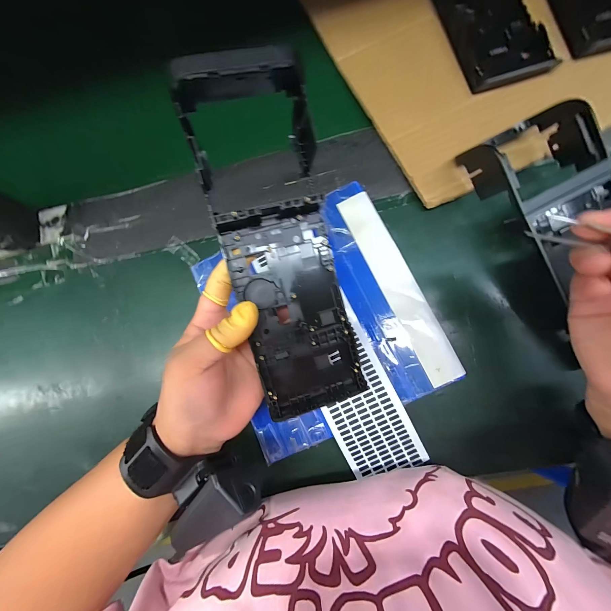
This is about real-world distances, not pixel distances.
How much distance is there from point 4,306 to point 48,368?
3.66 inches

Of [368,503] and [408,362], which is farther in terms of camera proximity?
[408,362]

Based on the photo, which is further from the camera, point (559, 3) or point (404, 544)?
point (559, 3)

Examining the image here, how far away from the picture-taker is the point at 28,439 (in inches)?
10.58

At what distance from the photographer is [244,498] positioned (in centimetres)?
16.1

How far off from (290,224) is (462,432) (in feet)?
0.750

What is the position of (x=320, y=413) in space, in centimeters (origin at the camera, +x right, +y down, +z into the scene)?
(1.3, 9.7, 23.1)

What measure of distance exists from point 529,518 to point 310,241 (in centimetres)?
23.1

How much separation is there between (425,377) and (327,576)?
15.1cm

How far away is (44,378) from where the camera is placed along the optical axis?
27.4 cm

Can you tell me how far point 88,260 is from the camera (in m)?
0.287

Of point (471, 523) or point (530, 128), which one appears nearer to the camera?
point (471, 523)

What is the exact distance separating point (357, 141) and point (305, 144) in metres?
0.122

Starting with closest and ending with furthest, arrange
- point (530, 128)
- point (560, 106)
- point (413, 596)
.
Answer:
1. point (413, 596)
2. point (560, 106)
3. point (530, 128)

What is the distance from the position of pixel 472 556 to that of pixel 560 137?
1.022 ft

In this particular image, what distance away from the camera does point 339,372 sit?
19.8 centimetres

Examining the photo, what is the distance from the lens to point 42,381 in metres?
0.273

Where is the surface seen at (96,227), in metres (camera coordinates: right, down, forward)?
(-0.233, -0.087, 0.288)

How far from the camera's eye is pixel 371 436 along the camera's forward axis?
0.737 feet

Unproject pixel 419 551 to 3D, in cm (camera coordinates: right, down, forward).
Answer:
(6.6, 14.4, 15.1)

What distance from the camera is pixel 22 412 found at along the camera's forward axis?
0.886 feet

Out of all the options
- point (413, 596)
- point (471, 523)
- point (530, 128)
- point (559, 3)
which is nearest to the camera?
point (413, 596)

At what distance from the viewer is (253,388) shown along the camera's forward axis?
0.628 ft
